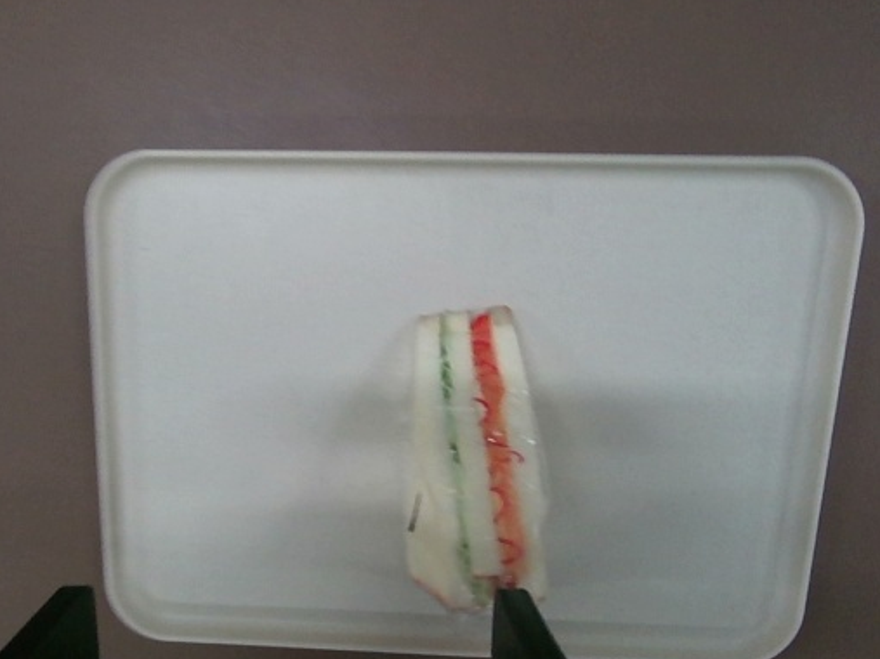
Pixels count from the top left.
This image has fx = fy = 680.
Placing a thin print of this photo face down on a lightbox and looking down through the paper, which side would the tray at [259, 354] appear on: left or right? right
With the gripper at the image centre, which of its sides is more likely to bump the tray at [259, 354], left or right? left
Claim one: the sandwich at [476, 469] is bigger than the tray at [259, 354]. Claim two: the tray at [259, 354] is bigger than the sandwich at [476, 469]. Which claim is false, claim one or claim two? claim one
